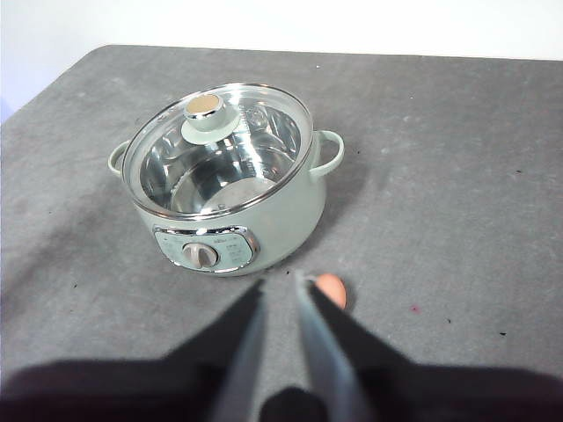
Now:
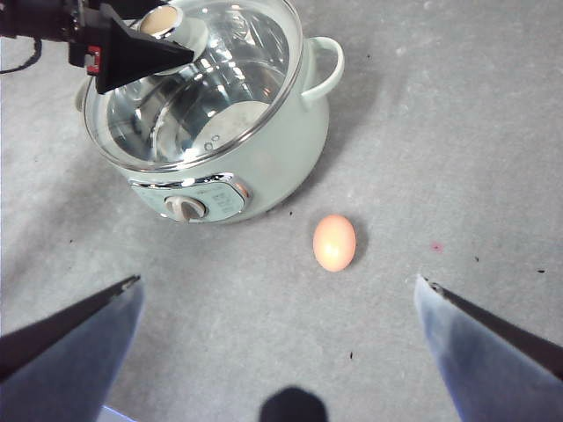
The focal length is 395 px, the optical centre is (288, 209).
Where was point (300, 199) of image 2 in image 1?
[296, 261]
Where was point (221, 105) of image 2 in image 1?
[233, 177]
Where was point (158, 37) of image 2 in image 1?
[200, 116]
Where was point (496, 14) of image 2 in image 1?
[461, 130]
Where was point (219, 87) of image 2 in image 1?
[234, 163]
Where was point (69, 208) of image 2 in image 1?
[78, 256]
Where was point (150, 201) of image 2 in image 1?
[169, 248]
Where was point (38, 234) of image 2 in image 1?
[42, 277]
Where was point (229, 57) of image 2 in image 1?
[247, 140]
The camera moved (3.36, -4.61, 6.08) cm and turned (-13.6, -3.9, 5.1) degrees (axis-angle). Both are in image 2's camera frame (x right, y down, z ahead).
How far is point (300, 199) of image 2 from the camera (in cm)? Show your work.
In image 1: (296, 261)
Lens distortion: small
Corrected for the turn = (296, 261) rotated by (13.6, 3.9, -5.1) degrees = (323, 165)
Shift in y = 165 - 199 = -34 px
Pixels from centre = 165 - 209 = -44 px
Depth = (focal length * move down - pixels from centre * move ahead) / shift = (395 * (-4.61) - (-44) * 6.08) / (-34) = (-1820.95 - (-267.52)) / (-34) = -1553.43 / (-34) = 45.7 cm
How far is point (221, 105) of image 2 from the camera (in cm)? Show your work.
In image 1: (233, 177)
Lens distortion: small
Corrected for the turn = (233, 177) rotated by (13.6, 3.9, -5.1) degrees = (251, 84)
Shift in x = 251 - 221 = 30 px
Pixels from centre = 251 - 288 = -37 px
Depth = (focal length * move right - pixels from centre * move ahead) / shift = (395 * 3.36 - (-37) * 6.08) / 30 = (1327.2 - (-224.96)) / 30 = 1552.16 / 30 = 51.7 cm
